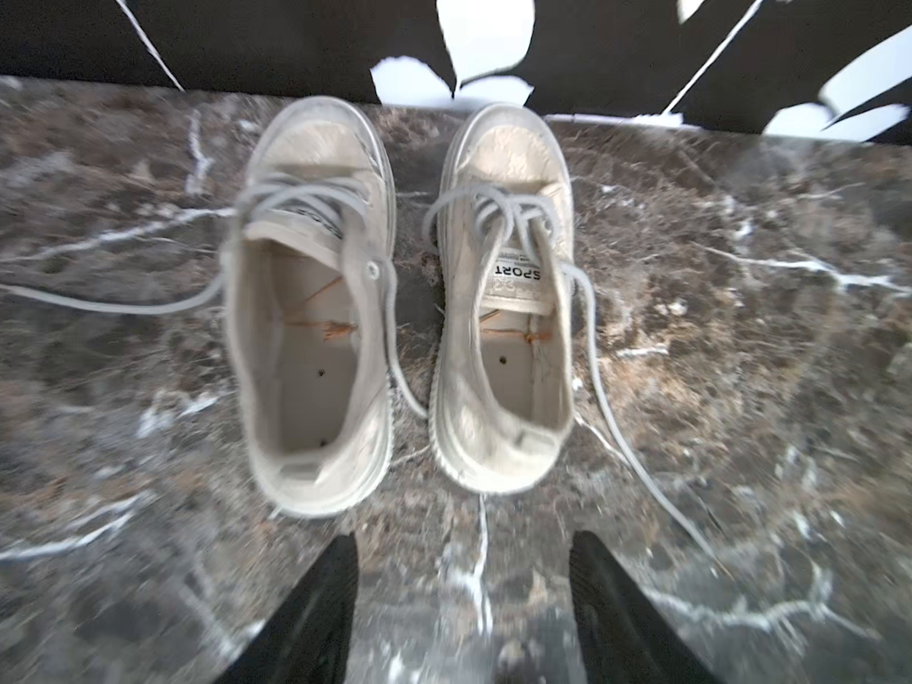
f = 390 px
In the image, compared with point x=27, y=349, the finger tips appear lower.
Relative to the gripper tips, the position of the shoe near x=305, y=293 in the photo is higher.
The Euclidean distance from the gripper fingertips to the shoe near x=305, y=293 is 7.6 inches.
